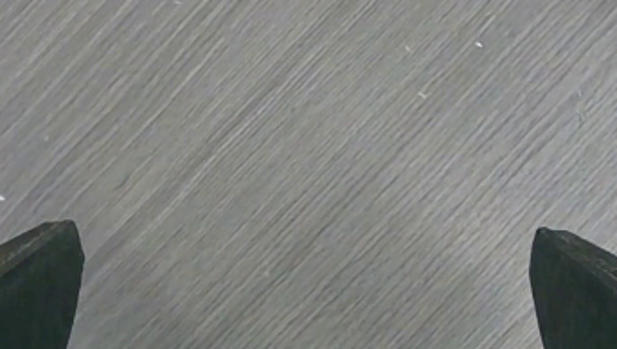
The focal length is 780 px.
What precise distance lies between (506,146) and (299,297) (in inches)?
4.53

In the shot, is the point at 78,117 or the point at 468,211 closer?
the point at 468,211

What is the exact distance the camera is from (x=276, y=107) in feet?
1.199

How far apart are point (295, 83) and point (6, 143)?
0.147m

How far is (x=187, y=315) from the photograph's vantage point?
0.360m

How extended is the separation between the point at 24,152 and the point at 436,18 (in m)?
0.210

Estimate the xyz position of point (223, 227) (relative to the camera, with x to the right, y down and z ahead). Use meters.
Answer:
(-0.039, 0.024, 0.363)

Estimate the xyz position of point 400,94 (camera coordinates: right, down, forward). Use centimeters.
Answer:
(4.2, -3.7, 35.7)

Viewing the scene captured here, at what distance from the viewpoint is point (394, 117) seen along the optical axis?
356mm

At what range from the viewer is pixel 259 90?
0.368 m

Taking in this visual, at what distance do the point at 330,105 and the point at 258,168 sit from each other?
0.045 metres

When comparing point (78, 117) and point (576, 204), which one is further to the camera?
point (78, 117)

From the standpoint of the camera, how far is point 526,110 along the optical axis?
0.347 meters

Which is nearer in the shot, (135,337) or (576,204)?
(576,204)

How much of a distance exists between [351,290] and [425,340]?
0.127ft

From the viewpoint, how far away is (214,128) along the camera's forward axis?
0.369 meters

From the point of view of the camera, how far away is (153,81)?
376 mm

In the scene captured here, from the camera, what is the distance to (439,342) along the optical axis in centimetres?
34.2

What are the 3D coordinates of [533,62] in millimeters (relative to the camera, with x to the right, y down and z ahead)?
(102, -51, 350)

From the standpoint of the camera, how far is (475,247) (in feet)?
1.129

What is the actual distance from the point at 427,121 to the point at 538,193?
0.059 m
